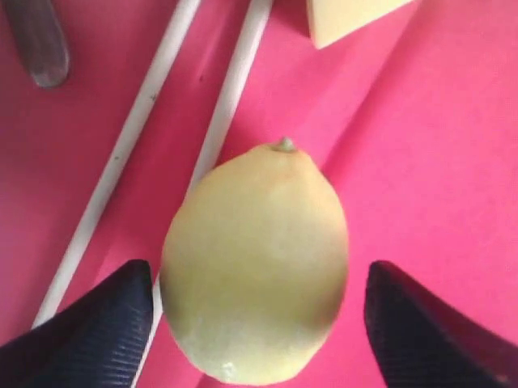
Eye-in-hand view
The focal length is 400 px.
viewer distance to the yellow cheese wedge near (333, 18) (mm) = 100
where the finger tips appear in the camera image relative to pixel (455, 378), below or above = above
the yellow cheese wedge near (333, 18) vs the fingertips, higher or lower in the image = higher
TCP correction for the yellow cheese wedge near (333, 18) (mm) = right 18; up 76
